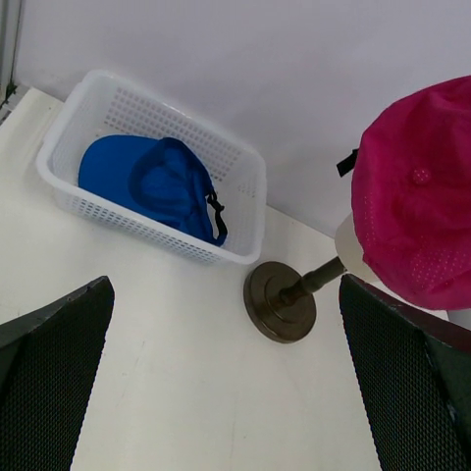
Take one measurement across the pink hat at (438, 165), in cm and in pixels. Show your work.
True size ≈ 18.3 cm
Opposite edges: (438, 84), (438, 309)
Apparent size = 309 - 84 = 225 px
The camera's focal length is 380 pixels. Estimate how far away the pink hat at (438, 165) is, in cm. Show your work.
Distance = focal length * true size / apparent size = 380 * 18.3 / 225 = 30.9 cm
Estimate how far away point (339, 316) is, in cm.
79.5
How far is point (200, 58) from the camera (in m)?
0.616
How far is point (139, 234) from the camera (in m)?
0.606
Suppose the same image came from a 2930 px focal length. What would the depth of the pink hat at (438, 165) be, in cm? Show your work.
Distance = focal length * true size / apparent size = 2930 * 18.3 / 225 = 238.3 cm
